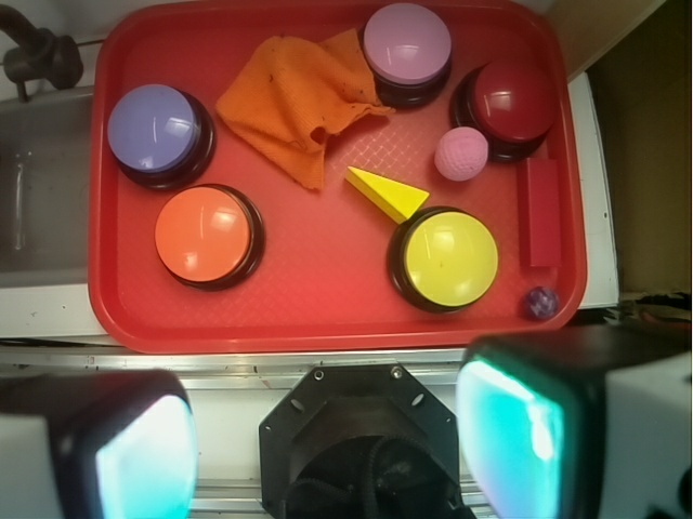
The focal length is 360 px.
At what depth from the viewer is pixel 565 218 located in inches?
11.25

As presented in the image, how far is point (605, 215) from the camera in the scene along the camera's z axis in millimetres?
305

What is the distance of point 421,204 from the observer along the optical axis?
268 mm

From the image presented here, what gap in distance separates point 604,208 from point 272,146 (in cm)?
29.8

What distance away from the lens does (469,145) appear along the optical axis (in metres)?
0.262

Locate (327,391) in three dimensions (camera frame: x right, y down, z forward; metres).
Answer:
(-0.001, 0.094, 0.263)

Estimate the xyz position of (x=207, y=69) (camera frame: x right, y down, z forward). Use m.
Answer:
(-0.106, -0.170, 0.302)

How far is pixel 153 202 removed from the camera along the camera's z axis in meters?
0.294

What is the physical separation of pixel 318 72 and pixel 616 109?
273mm

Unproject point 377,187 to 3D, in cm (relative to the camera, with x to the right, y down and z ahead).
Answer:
(3.6, -5.8, 26.7)

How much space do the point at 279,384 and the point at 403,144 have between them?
22.3 centimetres

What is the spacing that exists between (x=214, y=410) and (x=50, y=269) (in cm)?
18.4

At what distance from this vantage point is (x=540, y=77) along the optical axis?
27.5 cm

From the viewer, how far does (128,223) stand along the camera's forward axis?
0.958 feet

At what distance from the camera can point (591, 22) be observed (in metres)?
0.250

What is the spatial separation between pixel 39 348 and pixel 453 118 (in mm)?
400

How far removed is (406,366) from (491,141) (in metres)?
0.193

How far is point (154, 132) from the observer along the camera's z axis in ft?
0.868
